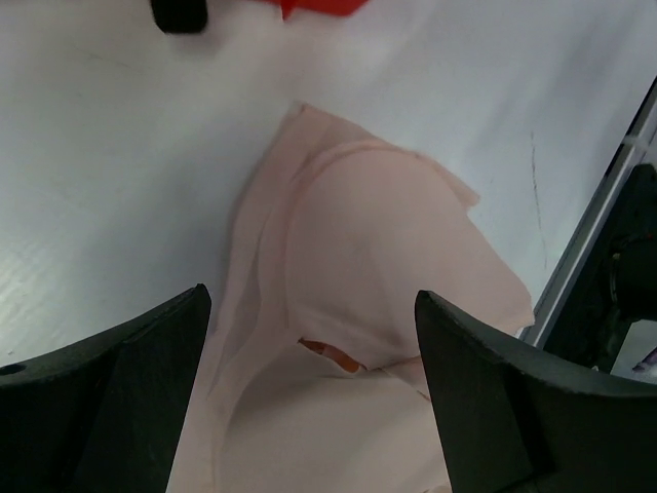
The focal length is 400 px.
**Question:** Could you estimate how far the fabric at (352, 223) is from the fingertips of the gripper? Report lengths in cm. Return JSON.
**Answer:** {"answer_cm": 7.4}

